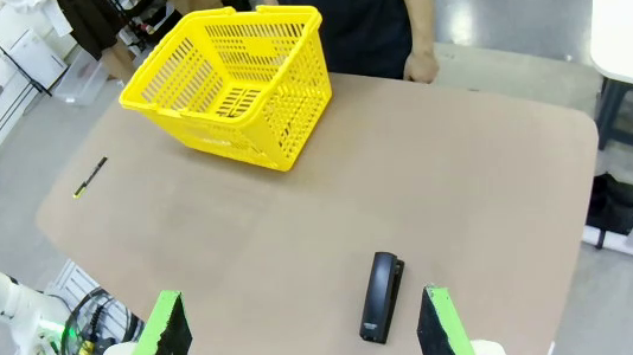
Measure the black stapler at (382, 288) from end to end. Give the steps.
Real size ≈ 11.7 cm
Endpoints: (371, 341), (390, 253)
Size in pixels = √((390 - 371)² + (341 - 253)²) = 90 px
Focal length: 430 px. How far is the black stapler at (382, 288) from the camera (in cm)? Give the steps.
Distance = focal length · real size / size in pixels = 430 · 11.7 / 90 = 55.9 cm
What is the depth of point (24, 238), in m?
2.580
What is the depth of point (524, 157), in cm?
59.2
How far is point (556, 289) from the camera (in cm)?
47.3
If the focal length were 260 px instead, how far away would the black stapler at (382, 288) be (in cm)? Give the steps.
Distance = focal length · real size / size in pixels = 260 · 11.7 / 90 = 33.8 cm
